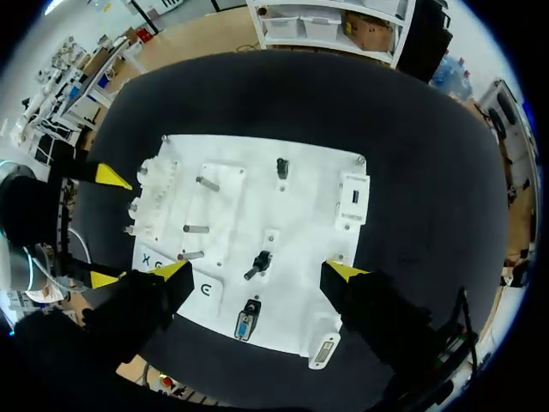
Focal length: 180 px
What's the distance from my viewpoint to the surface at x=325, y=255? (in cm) About 17.8 cm.
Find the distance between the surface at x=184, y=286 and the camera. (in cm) About 9.4 cm.
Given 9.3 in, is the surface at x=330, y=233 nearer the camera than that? Yes.
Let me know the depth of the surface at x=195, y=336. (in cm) About 18.9 cm.
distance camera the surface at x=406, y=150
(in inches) About 7.2 in.
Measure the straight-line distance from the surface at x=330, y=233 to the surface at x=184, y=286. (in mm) About 147 mm.
